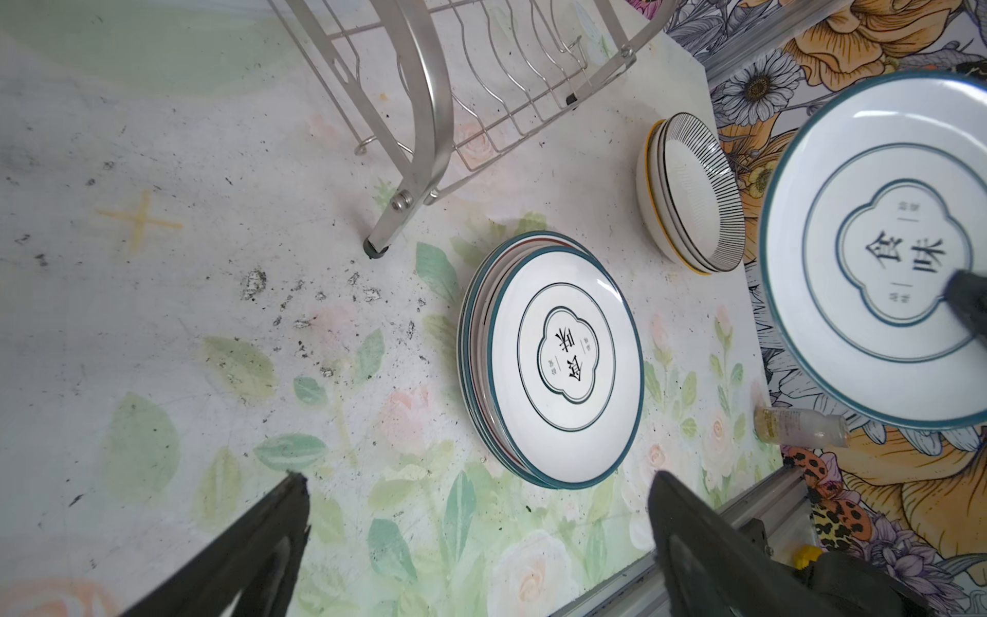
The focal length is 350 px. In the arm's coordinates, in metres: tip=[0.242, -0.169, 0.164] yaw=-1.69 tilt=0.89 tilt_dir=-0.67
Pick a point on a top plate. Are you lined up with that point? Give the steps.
Top plate: pixel (879, 189)
Going straight down, the gripper lands at: (346, 440)
Gap right in the image ≈ 0.226 m
Gap up in the image ≈ 0.127 m
Image right, in the arm's axes = (cos(yaw), sin(yaw)) = (cos(-1.69), sin(-1.69)) = (-0.119, -0.993)
Image up, in the arm's axes = (-sin(yaw), cos(yaw)) = (0.993, -0.119)
Move = gap right × image right + gap up × image up = 0.226 × (-0.119, -0.993) + 0.127 × (0.993, -0.119) = (0.099, -0.240) m
Target = tip + move = (0.242, -0.169) + (0.099, -0.240) = (0.341, -0.409) m
Length of the move = √(0.099² + (-0.240)²) = 0.260 m
Lined up (within 0.02 m)? 0.260 ≥ 0.02, so no
